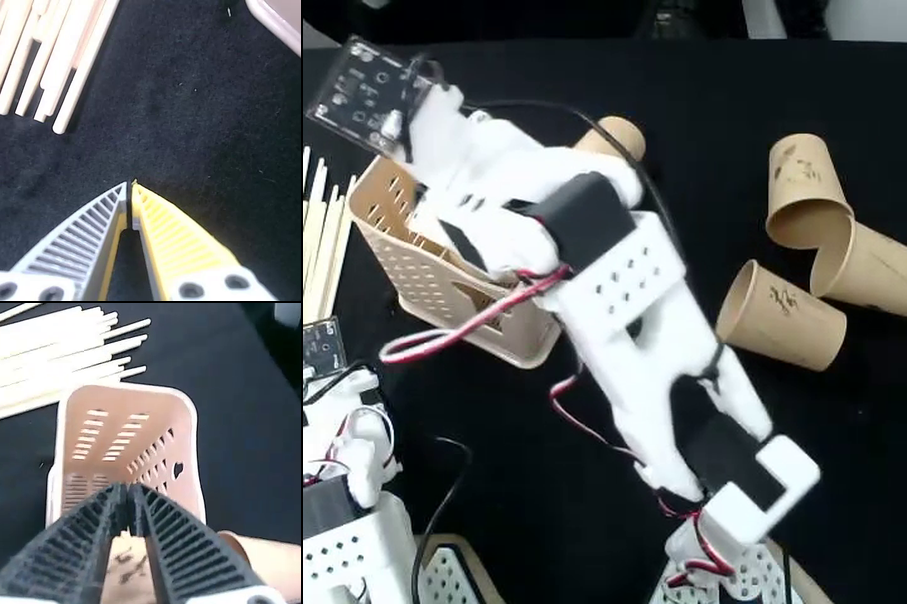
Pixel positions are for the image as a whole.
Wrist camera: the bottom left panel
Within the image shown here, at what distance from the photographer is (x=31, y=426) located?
333 mm

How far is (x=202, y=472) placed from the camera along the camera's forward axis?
14.60 inches

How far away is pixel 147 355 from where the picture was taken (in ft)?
1.283

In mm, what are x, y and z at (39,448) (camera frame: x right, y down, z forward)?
(-104, -5, 329)

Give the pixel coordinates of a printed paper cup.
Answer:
(274, 565)

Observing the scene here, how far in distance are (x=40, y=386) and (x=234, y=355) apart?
23.3cm

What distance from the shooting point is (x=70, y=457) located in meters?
0.289

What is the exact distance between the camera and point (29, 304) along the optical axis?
1.194ft

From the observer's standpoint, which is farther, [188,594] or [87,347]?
[87,347]

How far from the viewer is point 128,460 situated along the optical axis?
311mm

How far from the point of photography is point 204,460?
375 millimetres

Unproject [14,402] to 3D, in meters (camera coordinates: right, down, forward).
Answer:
(-0.128, -0.048, 0.333)

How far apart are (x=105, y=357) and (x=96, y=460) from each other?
0.420 ft

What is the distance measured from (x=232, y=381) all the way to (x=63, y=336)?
0.200 meters

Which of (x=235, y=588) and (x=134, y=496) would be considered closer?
(x=235, y=588)

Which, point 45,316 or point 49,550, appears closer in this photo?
point 49,550

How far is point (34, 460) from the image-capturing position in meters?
0.326

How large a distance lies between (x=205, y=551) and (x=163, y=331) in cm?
35.1
